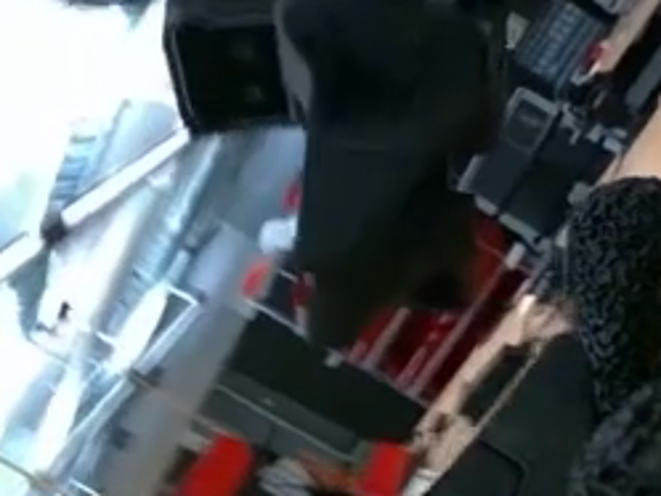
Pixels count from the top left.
**Question:** Please compute the straight-line distance between the spot at (x=404, y=415) and the spot at (x=155, y=372). Give it in metres. Use a full sentence.
**Answer:** Taking depth into account, the spot at (x=404, y=415) and the spot at (x=155, y=372) are 1.57m apart.

**Question:** depth from camera for the spot at (x=14, y=75)
Give it in metres. Tell me briefly.
**Answer:** The spot at (x=14, y=75) is at a depth of 4.08m.

**Question:** Check whether the distance from the camera to the spot at (x=404, y=415) exceeds 7m. Write 1 for yes and 0 for no.
**Answer:** 0

**Question:** Camera-wise, the spot at (x=155, y=372) or the spot at (x=635, y=30), which is closer? Use a full sentence.
**Answer:** Of the spot at (x=155, y=372) and the spot at (x=635, y=30), the one in front from the camera's view is the spot at (x=635, y=30).

**Question:** Looking at this photo, is the spot at (x=83, y=128) or the spot at (x=489, y=120) farther from where the picture was taken? Use a full sentence.
**Answer:** As for the spot at (x=83, y=128) and the spot at (x=489, y=120), the farther away is the spot at (x=83, y=128).

**Question:** Checking: how far is the spot at (x=434, y=149) from my camera right now? Give it in metres. Tell me briefly.
**Answer:** The spot at (x=434, y=149) lies at roughly 0.23m from the camera.

